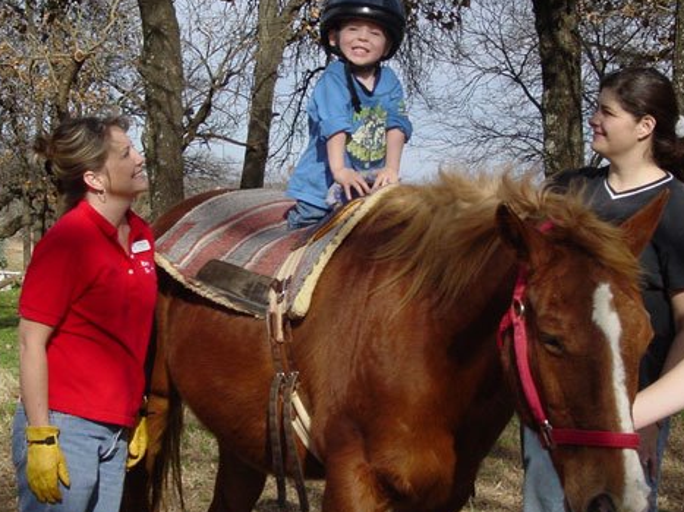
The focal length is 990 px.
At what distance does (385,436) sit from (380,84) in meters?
1.66

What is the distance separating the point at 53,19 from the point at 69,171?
10930 mm

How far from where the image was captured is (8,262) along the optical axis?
49709 mm

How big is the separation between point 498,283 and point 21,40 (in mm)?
19355

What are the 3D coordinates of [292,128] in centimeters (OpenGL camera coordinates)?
(-73, 188, -1448)

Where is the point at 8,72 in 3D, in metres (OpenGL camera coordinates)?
(-6.18, 3.40, -18.16)

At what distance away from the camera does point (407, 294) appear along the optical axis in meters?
3.07

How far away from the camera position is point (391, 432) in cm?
299

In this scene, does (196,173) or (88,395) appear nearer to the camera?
(88,395)

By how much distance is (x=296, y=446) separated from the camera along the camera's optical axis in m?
3.39

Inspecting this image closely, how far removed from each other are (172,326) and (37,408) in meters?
1.25

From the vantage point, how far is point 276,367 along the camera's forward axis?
344cm

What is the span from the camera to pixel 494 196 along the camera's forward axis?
120 inches

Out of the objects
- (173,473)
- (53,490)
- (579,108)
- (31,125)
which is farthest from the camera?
(31,125)

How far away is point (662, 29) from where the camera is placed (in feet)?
54.8

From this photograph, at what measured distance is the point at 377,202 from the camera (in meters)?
3.50

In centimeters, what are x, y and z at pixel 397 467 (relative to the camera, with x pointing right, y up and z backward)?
(17, -64, -299)

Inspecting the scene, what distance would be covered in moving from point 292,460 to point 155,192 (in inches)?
260

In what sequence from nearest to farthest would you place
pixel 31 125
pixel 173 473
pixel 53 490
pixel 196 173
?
pixel 53 490, pixel 173 473, pixel 31 125, pixel 196 173

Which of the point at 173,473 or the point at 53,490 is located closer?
the point at 53,490

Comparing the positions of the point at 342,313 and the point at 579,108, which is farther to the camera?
the point at 579,108

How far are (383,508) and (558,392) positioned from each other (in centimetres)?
89

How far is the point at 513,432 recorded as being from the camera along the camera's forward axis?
7584mm
